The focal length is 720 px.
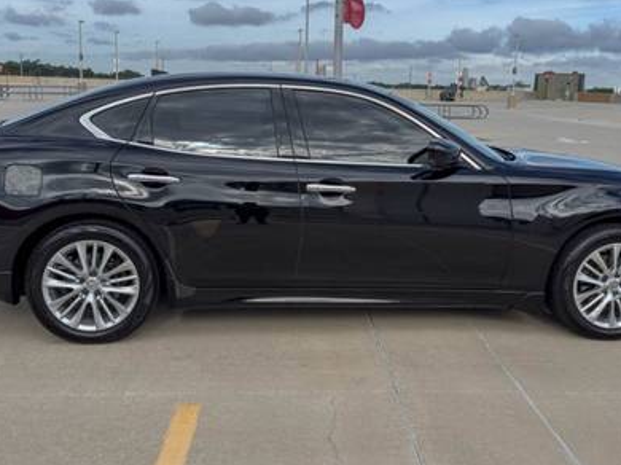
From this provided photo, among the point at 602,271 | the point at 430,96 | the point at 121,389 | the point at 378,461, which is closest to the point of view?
the point at 378,461

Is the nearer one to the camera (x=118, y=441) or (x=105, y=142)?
(x=118, y=441)

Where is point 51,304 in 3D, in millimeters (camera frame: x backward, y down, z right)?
(-4456, 441, -1582)

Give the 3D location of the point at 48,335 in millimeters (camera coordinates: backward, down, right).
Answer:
(-4705, 659, -1688)

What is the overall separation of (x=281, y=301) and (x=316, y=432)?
4.07 ft

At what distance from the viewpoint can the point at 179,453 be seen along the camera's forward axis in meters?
3.30

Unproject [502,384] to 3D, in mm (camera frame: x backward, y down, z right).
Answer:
(-4056, 845, 1069)

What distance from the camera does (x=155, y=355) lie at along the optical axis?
4.38 meters

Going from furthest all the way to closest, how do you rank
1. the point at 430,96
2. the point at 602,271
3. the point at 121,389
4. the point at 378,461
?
the point at 430,96 → the point at 602,271 → the point at 121,389 → the point at 378,461

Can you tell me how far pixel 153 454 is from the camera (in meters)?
3.29

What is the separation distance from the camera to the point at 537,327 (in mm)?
4997

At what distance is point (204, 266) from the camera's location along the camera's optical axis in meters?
4.49

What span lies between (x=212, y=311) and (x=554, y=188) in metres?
2.48

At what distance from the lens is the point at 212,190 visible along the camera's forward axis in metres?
4.40

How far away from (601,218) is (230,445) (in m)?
2.79

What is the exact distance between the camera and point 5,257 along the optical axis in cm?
441

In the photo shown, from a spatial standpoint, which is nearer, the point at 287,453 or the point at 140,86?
the point at 287,453

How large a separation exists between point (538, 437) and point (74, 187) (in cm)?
293

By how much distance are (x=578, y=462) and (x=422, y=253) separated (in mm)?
1625

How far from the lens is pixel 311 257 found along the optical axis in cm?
448

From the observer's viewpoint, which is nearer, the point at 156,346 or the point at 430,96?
the point at 156,346

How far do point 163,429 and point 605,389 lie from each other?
2.40 m

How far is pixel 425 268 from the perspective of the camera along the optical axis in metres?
4.56
